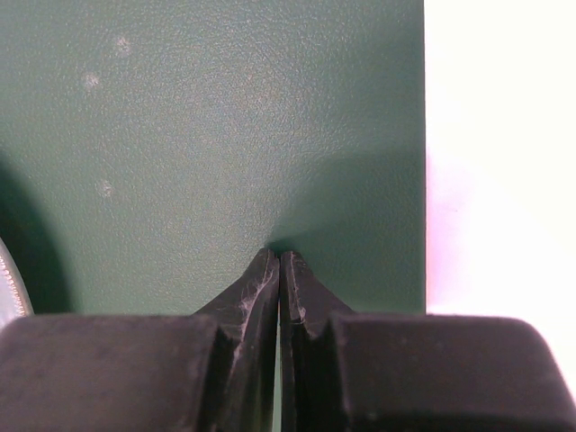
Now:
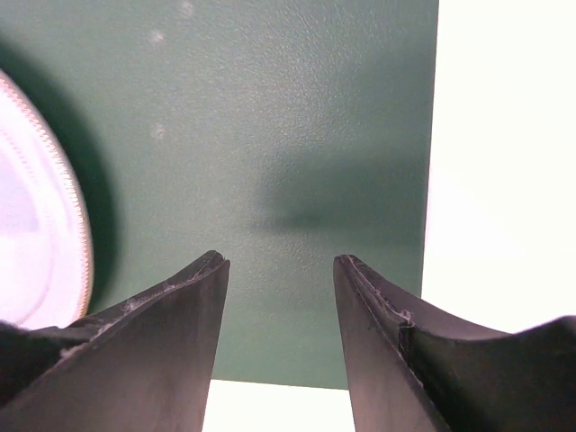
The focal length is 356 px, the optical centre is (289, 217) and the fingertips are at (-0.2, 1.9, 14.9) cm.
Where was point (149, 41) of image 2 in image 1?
[83, 87]
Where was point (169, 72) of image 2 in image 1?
[110, 119]
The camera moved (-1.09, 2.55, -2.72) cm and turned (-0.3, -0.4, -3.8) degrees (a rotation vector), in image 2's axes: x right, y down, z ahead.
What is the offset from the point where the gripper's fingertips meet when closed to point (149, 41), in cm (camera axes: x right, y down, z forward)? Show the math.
In image 1: (83, 87)
Lens distortion: small
Without the rotation = (83, 87) rotated by (0.3, 0.4, 3.8) degrees = (95, 72)
Disparity in x = 95 − 149 = -54 px
Pixels from centre = 95 − 289 = -194 px
Depth = (focal length × move right − pixels from centre × move ahead) ÷ disparity = (356 × (-1.09) − (-194) × (-2.72)) ÷ (-54) = (-388.04 − 527.68) ÷ (-54) = -915.72 ÷ (-54) = 17.0 cm
Right of the camera ≈ -6.9 cm
Down from the camera ≈ -8.6 cm
Offset = (right, down, depth) − fingertips = (-6.9, -8.6, 17.0) − (-0.2, 1.9, 14.9) = (-6.7, -10.5, 2.1) cm
If I closed now, would that point be between the fingertips? no
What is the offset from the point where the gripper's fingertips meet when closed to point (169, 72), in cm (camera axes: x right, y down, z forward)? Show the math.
In image 1: (110, 119)
Lens distortion: small
Without the rotation = (110, 119) rotated by (0.3, 0.4, 3.8) degrees = (120, 106)
Disparity in x = 120 − 169 = -49 px
Pixels from centre = 120 − 289 = -169 px
Depth = (focal length × move right − pixels from centre × move ahead) ÷ disparity = (356 × (-1.09) − (-169) × (-2.72)) ÷ (-49) = (-388.04 − 459.68) ÷ (-49) = -847.72 ÷ (-49) = 17.3 cm
Right of the camera ≈ -6.0 cm
Down from the camera ≈ -7.2 cm
Offset = (right, down, depth) − fingertips = (-6.0, -7.2, 17.3) − (-0.2, 1.9, 14.9) = (-5.8, -9.1, 2.4) cm
If I closed now, would that point be between the fingertips? no
